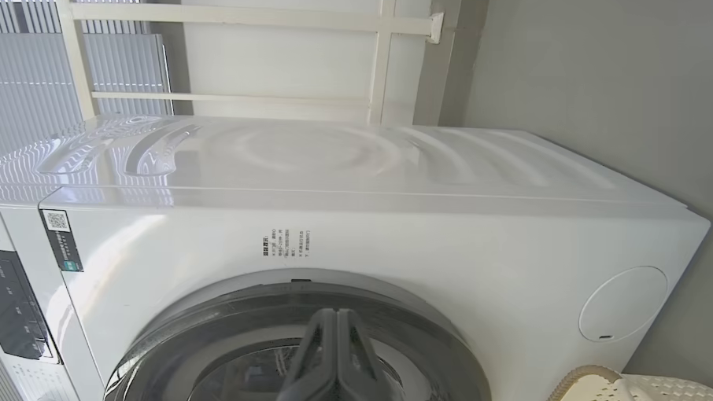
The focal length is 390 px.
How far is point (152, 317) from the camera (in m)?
0.398
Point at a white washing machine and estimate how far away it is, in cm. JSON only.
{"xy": [155, 240], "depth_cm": 35.5}
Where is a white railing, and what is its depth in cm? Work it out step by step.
Pixel: (378, 23)
Edges: (66, 49), (389, 49)
Size in the image = 389 - 66 = 323 px
Real size ≈ 76.0 cm
Depth = focal length · real size / size in the image = 390 · 76.0 / 323 = 91.8 cm
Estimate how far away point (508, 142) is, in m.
0.588
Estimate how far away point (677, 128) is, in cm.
42.8
